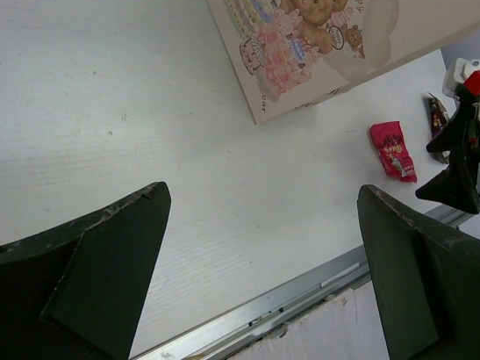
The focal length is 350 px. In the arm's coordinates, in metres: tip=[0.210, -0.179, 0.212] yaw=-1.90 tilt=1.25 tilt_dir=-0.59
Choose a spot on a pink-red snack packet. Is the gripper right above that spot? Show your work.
Pink-red snack packet: pixel (387, 135)
Spot straight below the gripper: (130, 220)
Error right in the picture ≈ 0.364 m
Error up in the picture ≈ 0.149 m
Picture right, in the arm's axes = (cos(yaw), sin(yaw)) = (cos(-1.90), sin(-1.90)) = (-0.323, -0.946)
Picture up, in the arm's axes = (-sin(yaw), cos(yaw)) = (0.946, -0.323)
Move = error right × picture right + error up × picture up = 0.364 × (-0.323, -0.946) + 0.149 × (0.946, -0.323) = (0.023, -0.392) m
New position = tip + move = (0.210, -0.179) + (0.023, -0.392) = (0.233, -0.571) m
Distance to move = √(0.023² + (-0.392)²) = 0.393 m
Lined up (within 0.02 m)? 0.393 ≥ 0.02, so no
